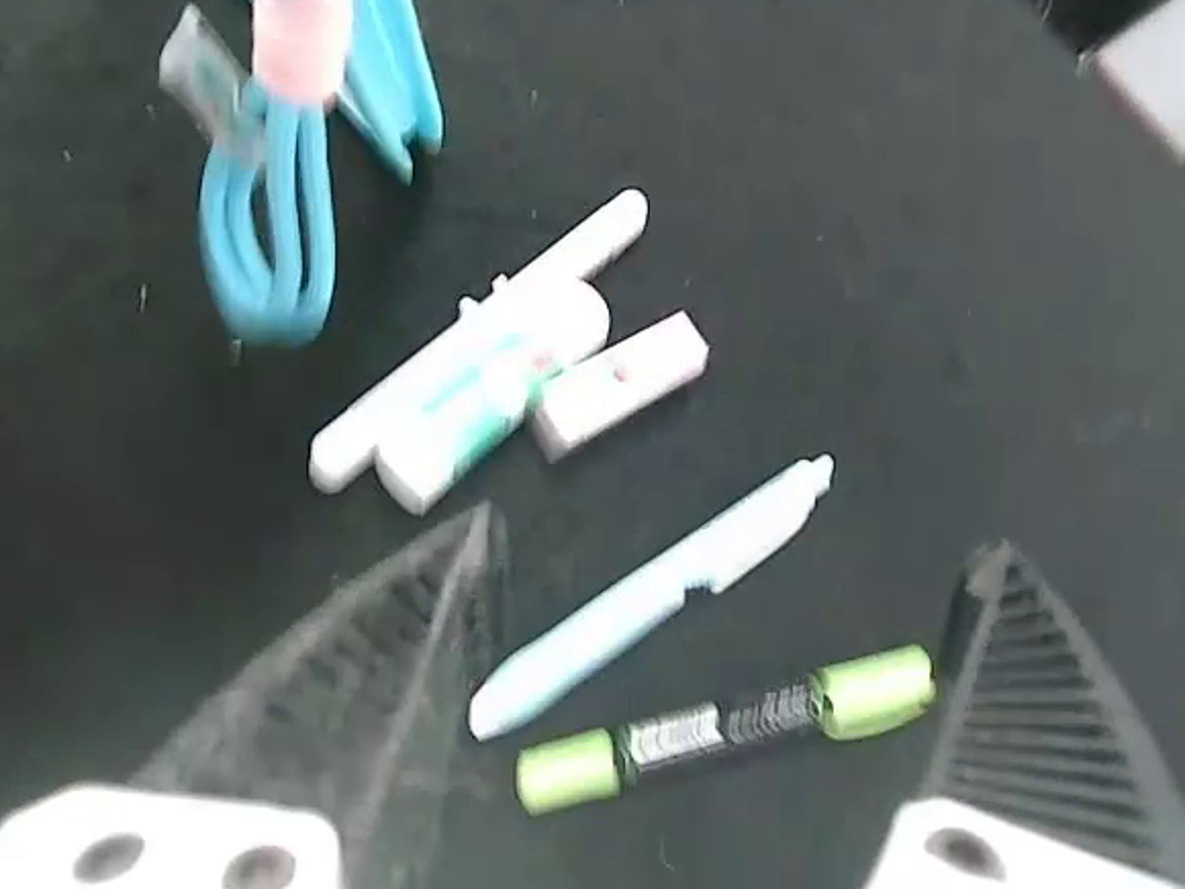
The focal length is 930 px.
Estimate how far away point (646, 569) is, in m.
0.281
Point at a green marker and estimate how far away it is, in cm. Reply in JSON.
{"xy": [867, 695], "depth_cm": 28.8}
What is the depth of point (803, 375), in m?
0.320
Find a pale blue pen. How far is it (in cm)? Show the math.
Location: (709, 560)
Edge pixels: (634, 570), (666, 618)
Span in the image = √((666 − 634)² + (618 − 570)²) = 58 px
Actual span ≈ 1.7 cm
Distance from the camera = focal length × actual span ÷ span in the image = 930 × 1.7 ÷ 58 = 27.3 cm
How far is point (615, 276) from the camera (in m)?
0.311
